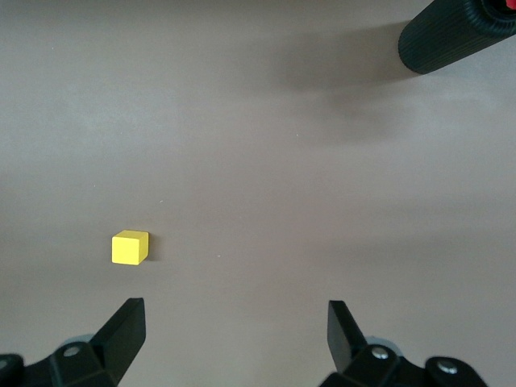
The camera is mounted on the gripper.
In the tool frame, what is the left/right and up/down move toward the dark ribbed cylinder? Reply in plain English.
Answer: About 26.0 centimetres to the right and 23.4 centimetres up.
Could you work out how far sideways the hand must move to line up with the block? Reply in plain English.
Answer: Approximately 21.6 centimetres to the left.
What's the distance from my viewpoint to the dark ribbed cylinder? Reply in plain English.
Answer: About 39.7 centimetres.
Tell me the along-axis distance from the gripper's tips to the block. Reply in plain English.
Answer: Still 38.3 centimetres.
